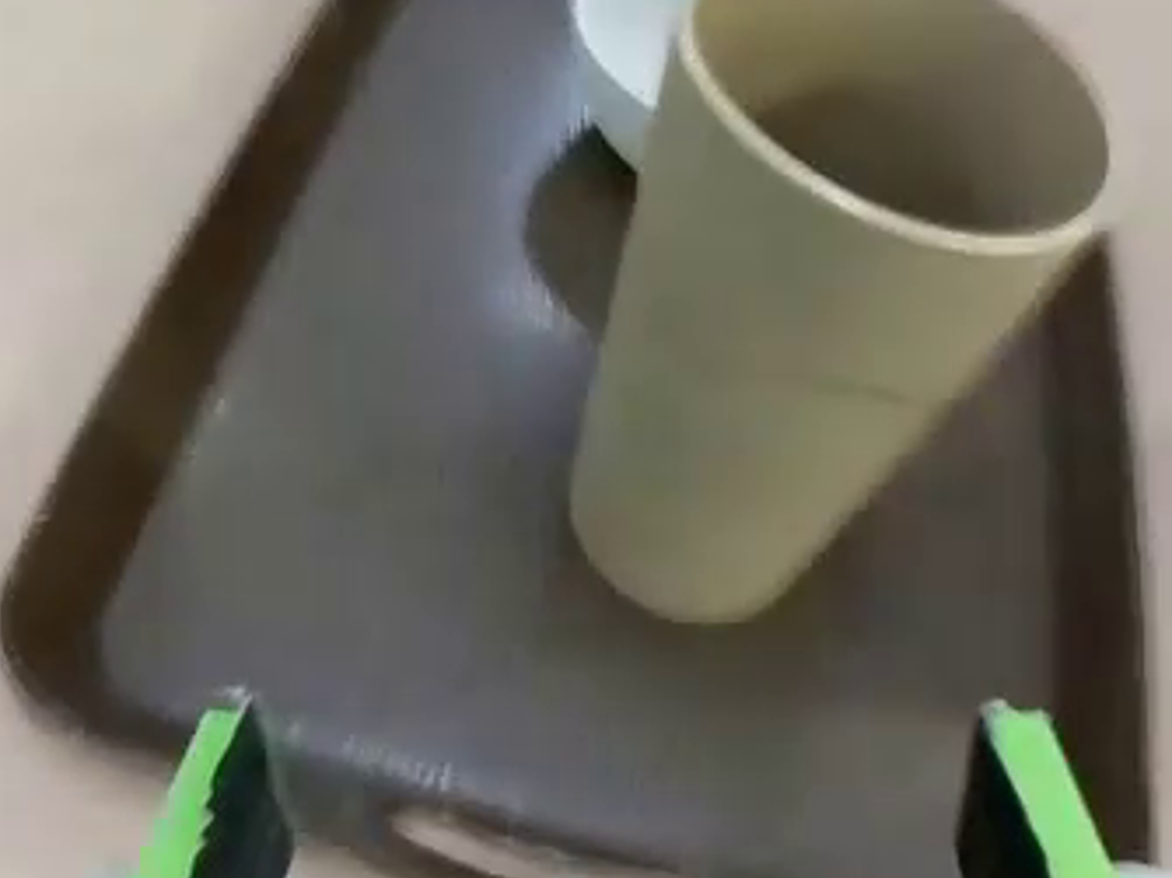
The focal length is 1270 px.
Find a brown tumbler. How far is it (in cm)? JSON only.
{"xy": [918, 166], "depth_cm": 26.8}
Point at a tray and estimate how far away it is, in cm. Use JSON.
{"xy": [302, 508], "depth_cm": 31.9}
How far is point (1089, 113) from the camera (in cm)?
22.6
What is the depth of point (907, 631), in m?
0.332
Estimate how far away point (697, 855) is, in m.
0.283
